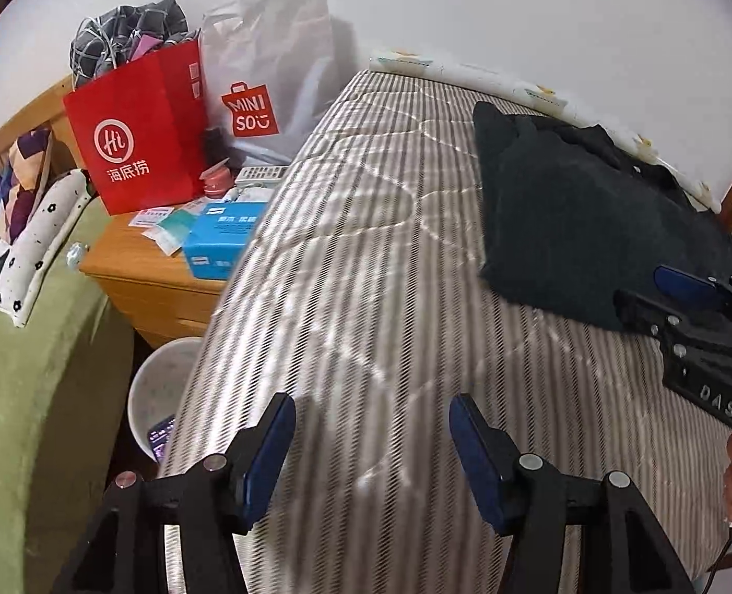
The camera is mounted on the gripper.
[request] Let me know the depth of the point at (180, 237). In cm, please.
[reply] About 39.7cm from the camera.
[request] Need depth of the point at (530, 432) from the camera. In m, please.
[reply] About 0.123m.
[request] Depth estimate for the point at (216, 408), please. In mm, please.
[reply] The camera is 121mm from the point at (216, 408).
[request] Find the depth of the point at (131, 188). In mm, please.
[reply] Its depth is about 417mm.
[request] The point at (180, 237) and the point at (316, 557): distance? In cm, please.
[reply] approx 43.3cm
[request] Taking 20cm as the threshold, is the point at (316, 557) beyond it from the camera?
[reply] no
